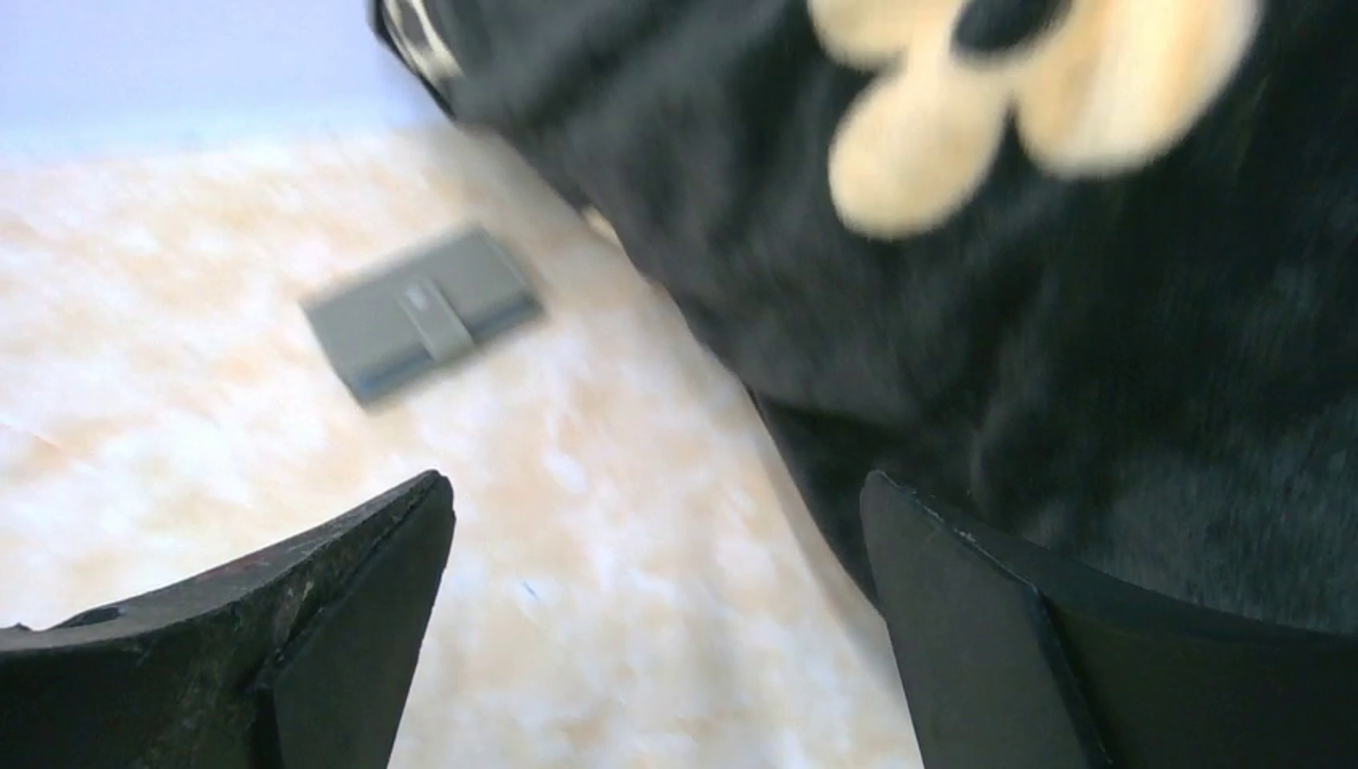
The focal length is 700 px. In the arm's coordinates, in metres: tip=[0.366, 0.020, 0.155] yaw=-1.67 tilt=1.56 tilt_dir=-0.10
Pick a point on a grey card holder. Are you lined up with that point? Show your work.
Grey card holder: at (407, 319)
Going straight down, the gripper lands at: (679, 686)
Gap right in the image ≈ -0.136 m
Gap up in the image ≈ 0.170 m
Image right, in the arm's axes = (cos(yaw), sin(yaw)) = (cos(-1.67), sin(-1.67)) = (-0.099, -0.995)
Image up, in the arm's axes = (-sin(yaw), cos(yaw)) = (0.995, -0.099)
Move = gap right * image right + gap up * image up = -0.136 * (-0.099, -0.995) + 0.170 * (0.995, -0.099) = (0.183, 0.118) m
New position = tip + move = (0.366, 0.020) + (0.183, 0.118) = (0.549, 0.138) m
Distance to move = sqrt(0.183^2 + 0.118^2) = 0.218 m
Lined up (within 0.02 m)? 0.218 >= 0.02, so no
